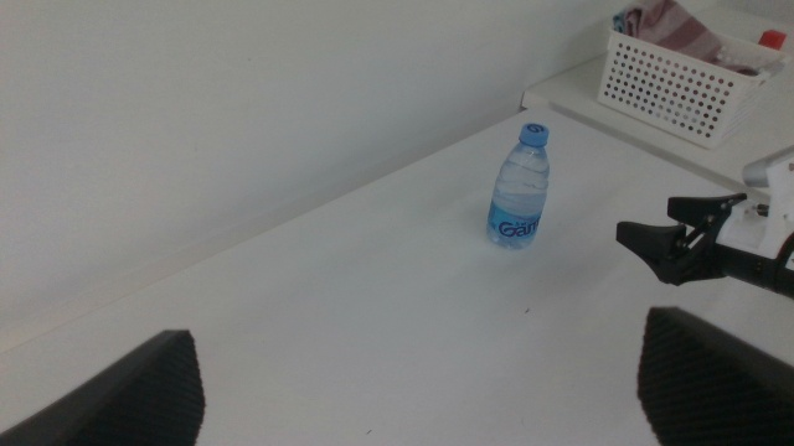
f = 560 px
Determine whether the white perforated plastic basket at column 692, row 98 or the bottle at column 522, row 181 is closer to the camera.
The bottle
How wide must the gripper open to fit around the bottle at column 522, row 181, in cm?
6 cm
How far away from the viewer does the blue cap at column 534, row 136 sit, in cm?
63 cm
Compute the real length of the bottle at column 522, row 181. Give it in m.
0.16 m
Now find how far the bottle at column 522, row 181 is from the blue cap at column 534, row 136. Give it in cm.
5 cm
